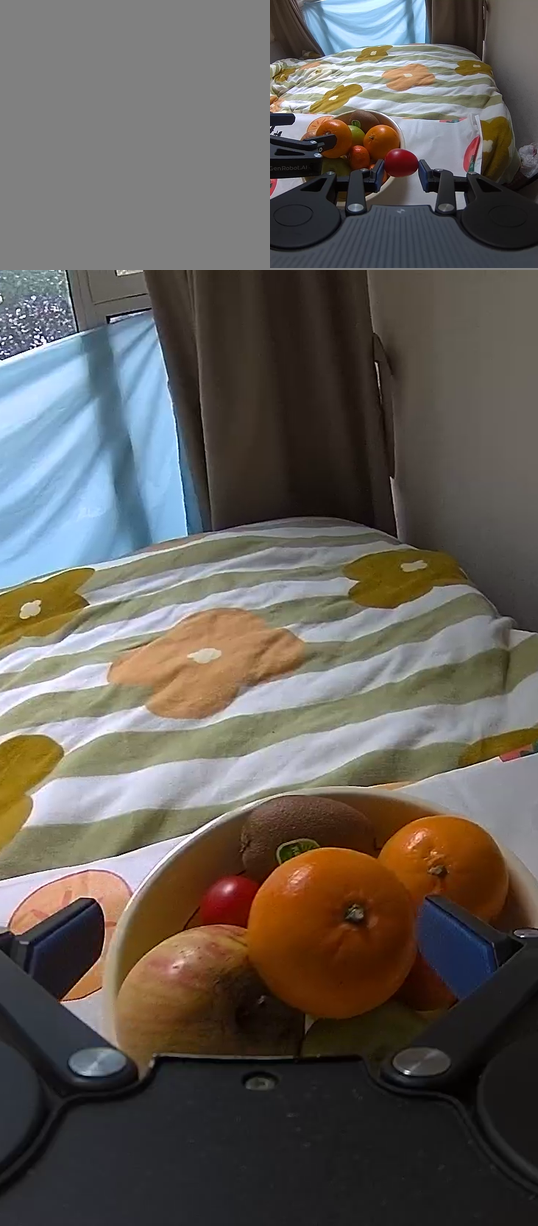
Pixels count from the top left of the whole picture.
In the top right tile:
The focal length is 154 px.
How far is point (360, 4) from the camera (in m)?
1.106
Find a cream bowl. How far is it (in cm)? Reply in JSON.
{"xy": [399, 130], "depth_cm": 26.5}
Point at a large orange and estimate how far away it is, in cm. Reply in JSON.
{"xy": [342, 136], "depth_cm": 20.4}
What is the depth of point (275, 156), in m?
0.085
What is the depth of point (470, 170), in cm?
20.1
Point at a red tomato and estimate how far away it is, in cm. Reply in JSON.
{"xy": [401, 166], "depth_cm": 13.3}
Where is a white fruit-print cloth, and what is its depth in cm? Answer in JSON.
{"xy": [439, 140], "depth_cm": 28.6}
